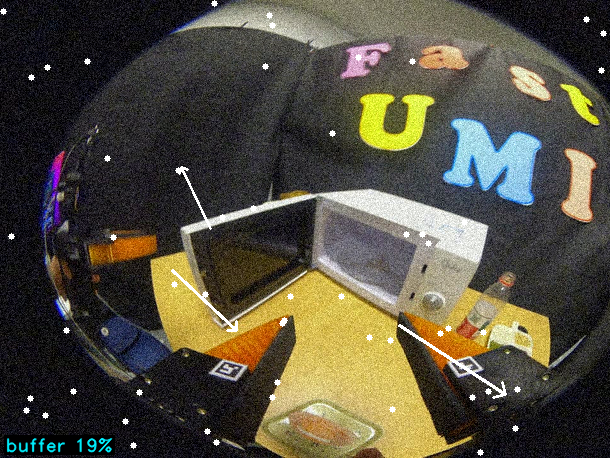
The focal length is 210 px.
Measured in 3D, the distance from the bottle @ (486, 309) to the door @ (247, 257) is 49 centimeters.
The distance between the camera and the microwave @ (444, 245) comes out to 27 centimeters.
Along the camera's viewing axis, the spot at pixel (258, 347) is 10 centimeters out.
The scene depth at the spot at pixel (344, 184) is 91 centimeters.
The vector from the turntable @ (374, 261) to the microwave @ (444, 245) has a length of 29 centimeters.
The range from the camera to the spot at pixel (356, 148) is 81 centimeters.
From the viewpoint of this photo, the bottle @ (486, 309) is 25 centimeters away.
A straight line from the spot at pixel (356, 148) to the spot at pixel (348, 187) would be 21 centimeters long.
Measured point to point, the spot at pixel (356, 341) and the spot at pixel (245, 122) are 140 centimeters apart.
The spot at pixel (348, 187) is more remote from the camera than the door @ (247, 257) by 50 centimeters.
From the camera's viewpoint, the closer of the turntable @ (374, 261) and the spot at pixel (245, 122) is the turntable @ (374, 261).
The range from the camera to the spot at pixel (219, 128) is 118 centimeters.
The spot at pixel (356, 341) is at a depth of 34 centimeters.
